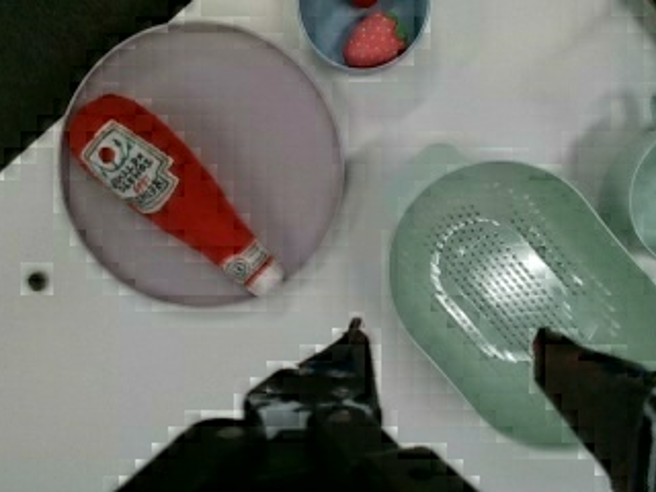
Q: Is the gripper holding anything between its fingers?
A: No, it's empty.
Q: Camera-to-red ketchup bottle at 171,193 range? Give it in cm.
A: 50.7cm.
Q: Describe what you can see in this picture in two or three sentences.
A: A red ketchup bottle lies on a round, pale purple-grey plate on a white surface, with a green strainer to its right. A blue bowl holding a strawberry is at the top, and part of a light green cup or bowl shows at the right edge. Dark gripper fingers reach in from the bottom.
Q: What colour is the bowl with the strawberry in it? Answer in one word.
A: Blue
